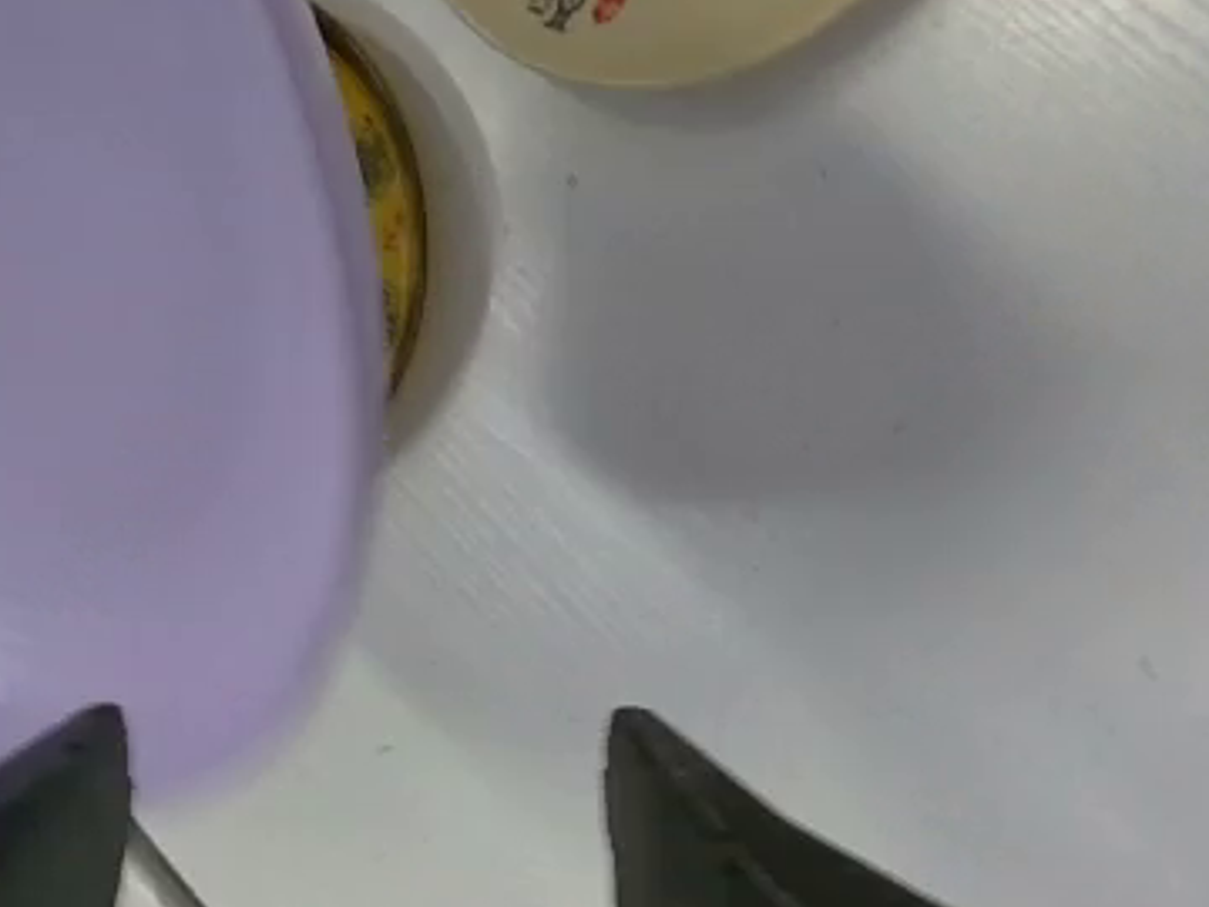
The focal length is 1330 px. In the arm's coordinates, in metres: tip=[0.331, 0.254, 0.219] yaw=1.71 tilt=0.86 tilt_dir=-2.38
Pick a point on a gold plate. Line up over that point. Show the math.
Gold plate: pixel (394, 156)
Going straight down, the gripper lands at: (872, 495)
Error right in the picture ≈ -0.127 m
Error up in the picture ≈ 0.082 m
Picture right, in the arm's axes = (cos(yaw), sin(yaw)) = (cos(1.71), sin(1.71)) = (-0.139, 0.990)
Picture up, in the arm's axes = (-sin(yaw), cos(yaw)) = (-0.990, -0.139)
Move = error right · picture right + error up · picture up = -0.127 · (-0.139, 0.990) + 0.082 · (-0.990, -0.139) = (-0.064, -0.137) m
Target = tip + move = (0.331, 0.254) + (-0.064, -0.137) = (0.267, 0.117) m
Length of the move = √((-0.064)² + (-0.137)²) = 0.151 m
Lined up before the move (within 0.02 m)? 0.151 ≥ 0.02, so no
